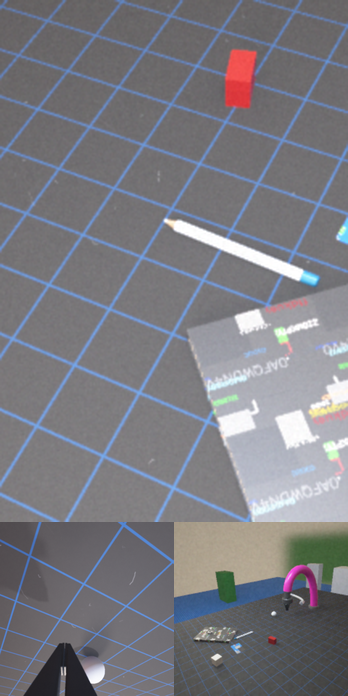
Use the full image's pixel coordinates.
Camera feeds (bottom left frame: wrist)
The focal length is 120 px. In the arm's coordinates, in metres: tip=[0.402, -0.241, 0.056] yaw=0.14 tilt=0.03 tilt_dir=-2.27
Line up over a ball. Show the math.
Ball: pixel (93, 668)
Spot straight below the gripper: (67, 616)
Error right in the image ≈ 0.040 m
Error up in the image ≈ -0.077 m
Image right, in the arm's axes = (cos(yaw), sin(yaw)) = (cos(0.14), sin(0.14)) = (0.990, 0.140)
Image up, in the arm's axes = (-sin(yaw), cos(yaw)) = (-0.140, 0.990)
Move = error right · image right + error up · image up = 0.040 · (0.990, 0.140) + (-0.077) · (-0.140, 0.990) = (0.050, -0.071) m
Target = tip + move = (0.402, -0.241) + (0.050, -0.071) = (0.452, -0.312) m
Distance to move = √(0.050² + (-0.071)²) = 0.087 m
Lined up before the move (within 0.02 m)? 0.087 ≥ 0.02, so no
